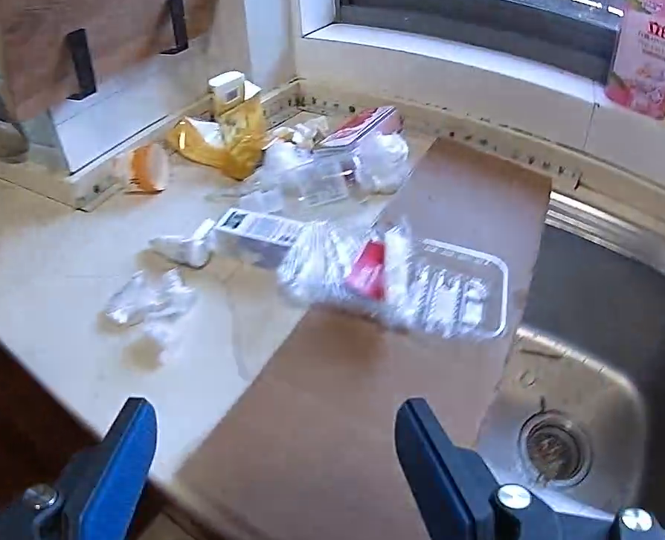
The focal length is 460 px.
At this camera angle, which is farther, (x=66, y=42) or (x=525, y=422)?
(x=525, y=422)

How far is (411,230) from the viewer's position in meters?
0.45

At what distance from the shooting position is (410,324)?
362 mm

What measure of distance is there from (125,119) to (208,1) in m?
0.20

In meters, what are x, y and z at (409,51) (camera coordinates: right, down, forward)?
(0.113, -0.300, 0.574)

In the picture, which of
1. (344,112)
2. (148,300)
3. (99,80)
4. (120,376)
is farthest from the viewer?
(344,112)

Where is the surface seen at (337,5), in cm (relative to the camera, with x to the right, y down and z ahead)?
(2.0, -44.9, 68.3)

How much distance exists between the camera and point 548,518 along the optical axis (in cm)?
6.9

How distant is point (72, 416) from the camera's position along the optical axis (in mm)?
303

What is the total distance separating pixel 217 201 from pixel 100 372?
0.797ft

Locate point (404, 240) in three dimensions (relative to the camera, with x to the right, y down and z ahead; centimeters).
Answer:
(5.7, -2.3, 35.9)

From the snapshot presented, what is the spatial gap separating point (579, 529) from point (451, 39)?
704 mm

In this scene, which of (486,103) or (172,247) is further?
(486,103)

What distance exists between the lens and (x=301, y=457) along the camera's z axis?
0.915 feet

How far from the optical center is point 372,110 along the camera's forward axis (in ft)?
1.90

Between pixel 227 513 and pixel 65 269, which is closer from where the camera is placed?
pixel 227 513

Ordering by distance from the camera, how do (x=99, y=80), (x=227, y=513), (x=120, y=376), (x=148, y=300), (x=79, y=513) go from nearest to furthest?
1. (x=79, y=513)
2. (x=227, y=513)
3. (x=120, y=376)
4. (x=148, y=300)
5. (x=99, y=80)

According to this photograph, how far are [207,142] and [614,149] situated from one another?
0.55 m

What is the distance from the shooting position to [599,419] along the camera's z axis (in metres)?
0.51

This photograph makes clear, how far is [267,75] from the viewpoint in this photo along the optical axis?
2.038ft

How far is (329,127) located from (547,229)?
1.092 ft

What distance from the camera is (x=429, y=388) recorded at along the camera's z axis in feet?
1.04

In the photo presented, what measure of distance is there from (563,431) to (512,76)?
458 millimetres
